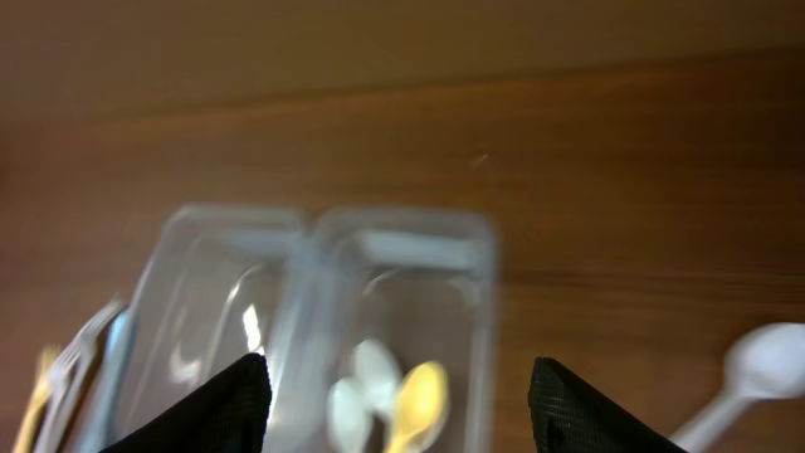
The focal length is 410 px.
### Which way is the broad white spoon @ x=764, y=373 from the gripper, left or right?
The answer is right.

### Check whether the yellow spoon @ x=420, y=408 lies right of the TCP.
Yes.

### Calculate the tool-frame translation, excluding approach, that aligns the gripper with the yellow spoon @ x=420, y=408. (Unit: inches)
To line the gripper up with the yellow spoon @ x=420, y=408 in its own frame, it should move 0.6 in right and 7.0 in down.

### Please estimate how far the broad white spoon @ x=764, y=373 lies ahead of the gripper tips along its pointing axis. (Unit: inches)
About 5.7 in.

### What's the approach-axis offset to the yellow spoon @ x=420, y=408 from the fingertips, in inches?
Around 5.8 in forward.

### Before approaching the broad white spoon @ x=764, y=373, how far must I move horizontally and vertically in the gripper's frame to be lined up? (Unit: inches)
The gripper should go 10.1 in right and 5.6 in down.

